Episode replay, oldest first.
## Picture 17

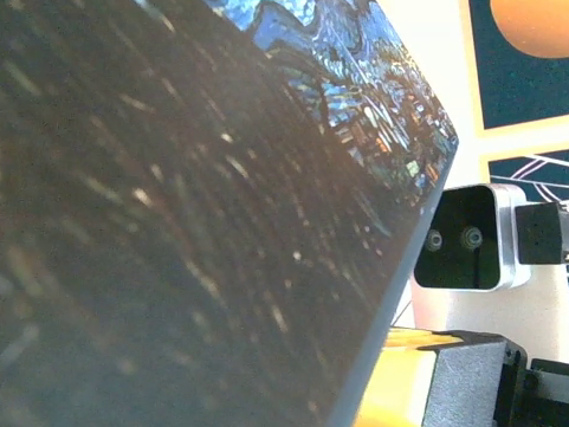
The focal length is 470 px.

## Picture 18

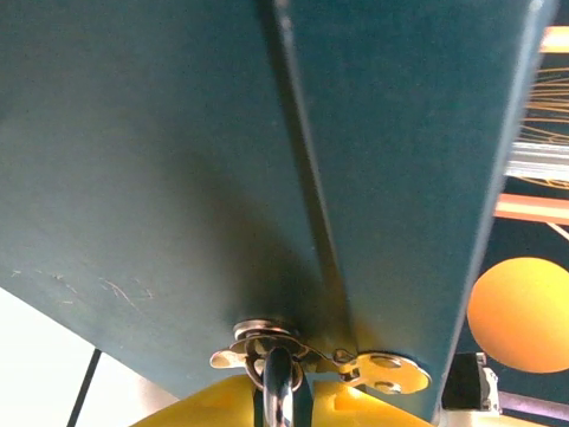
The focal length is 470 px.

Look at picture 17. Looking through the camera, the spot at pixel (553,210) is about seventeen centimetres away.
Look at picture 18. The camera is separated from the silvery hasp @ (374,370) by nine centimetres.
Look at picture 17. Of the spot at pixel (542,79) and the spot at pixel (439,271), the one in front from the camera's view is the spot at pixel (439,271).
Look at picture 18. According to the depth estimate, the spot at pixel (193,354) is ten centimetres from the camera.
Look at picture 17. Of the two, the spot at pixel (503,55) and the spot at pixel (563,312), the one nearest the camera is the spot at pixel (563,312).
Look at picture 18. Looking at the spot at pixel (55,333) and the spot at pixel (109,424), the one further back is the spot at pixel (109,424).
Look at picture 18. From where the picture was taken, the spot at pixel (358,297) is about seven centimetres away.
